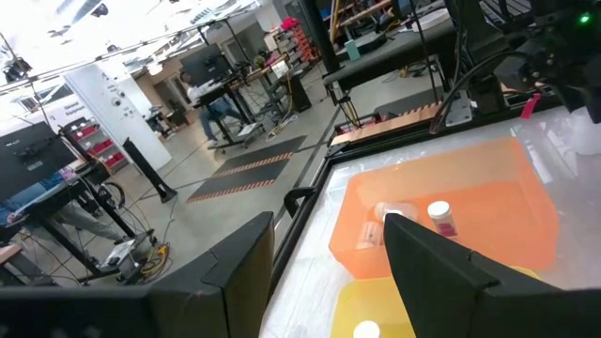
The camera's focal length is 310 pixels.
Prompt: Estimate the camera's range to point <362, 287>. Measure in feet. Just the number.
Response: 1.3

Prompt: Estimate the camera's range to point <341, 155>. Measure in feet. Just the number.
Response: 2.5

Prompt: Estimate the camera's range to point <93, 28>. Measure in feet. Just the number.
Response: 14.5

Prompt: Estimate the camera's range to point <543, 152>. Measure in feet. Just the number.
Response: 1.5

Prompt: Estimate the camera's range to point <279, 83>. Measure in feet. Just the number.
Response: 15.1

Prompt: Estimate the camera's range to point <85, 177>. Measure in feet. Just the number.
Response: 9.5

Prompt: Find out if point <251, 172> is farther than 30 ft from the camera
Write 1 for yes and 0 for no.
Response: 0

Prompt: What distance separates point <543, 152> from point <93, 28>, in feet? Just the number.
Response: 18.5

